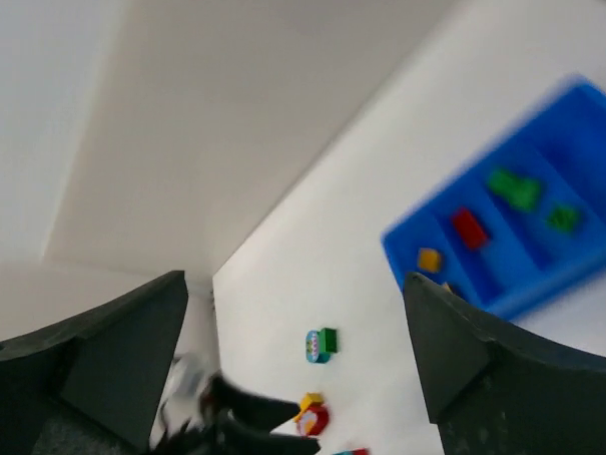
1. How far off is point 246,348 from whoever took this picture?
100.5 centimeters
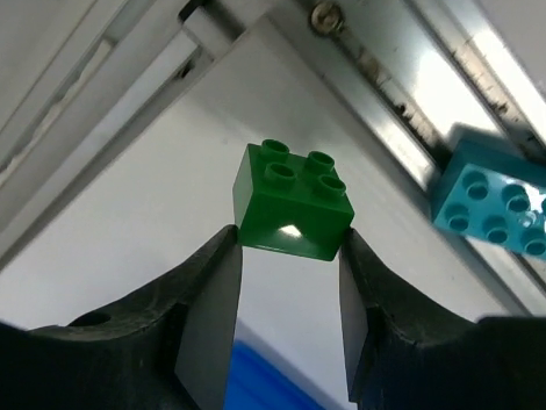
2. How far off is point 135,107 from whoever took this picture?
20.5 centimeters
